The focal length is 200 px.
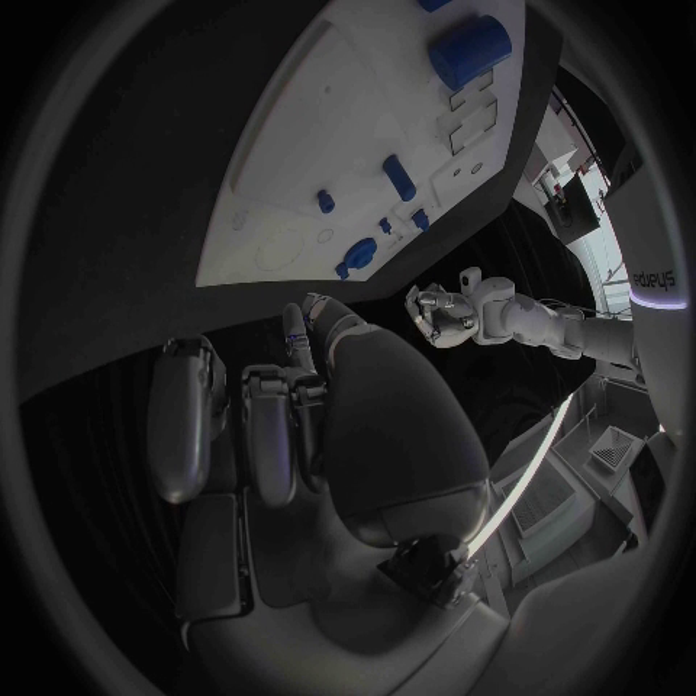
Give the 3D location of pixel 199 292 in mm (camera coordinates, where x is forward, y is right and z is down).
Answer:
(195, -174, -54)

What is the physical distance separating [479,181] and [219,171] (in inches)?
16.18

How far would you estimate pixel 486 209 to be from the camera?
427mm

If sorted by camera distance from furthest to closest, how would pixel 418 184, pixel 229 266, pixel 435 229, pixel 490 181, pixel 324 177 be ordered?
pixel 435 229 → pixel 490 181 → pixel 418 184 → pixel 229 266 → pixel 324 177

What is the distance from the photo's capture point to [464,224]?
18.50 inches

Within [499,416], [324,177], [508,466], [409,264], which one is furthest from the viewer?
[508,466]

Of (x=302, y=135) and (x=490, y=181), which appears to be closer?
(x=302, y=135)

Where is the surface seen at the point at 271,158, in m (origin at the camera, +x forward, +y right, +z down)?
(0.101, -0.047, -0.101)

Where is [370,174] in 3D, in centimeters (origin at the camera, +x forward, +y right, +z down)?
(15.9, 2.7, -13.4)

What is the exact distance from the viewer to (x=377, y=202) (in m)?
0.224

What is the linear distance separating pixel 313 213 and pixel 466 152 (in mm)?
221

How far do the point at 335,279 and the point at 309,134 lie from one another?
286 millimetres

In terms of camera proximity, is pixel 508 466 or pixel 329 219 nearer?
pixel 329 219

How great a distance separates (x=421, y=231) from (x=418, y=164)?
0.213 meters

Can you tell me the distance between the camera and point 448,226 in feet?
1.429

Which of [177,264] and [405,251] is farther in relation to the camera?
[405,251]

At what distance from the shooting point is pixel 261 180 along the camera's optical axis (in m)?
0.112

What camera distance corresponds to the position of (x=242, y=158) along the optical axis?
0.097m

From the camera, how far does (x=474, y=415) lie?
970mm

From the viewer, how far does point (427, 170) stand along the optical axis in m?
0.201

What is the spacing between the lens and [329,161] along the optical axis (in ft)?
0.418

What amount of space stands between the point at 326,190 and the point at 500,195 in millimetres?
552

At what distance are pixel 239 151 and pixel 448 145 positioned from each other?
205 mm
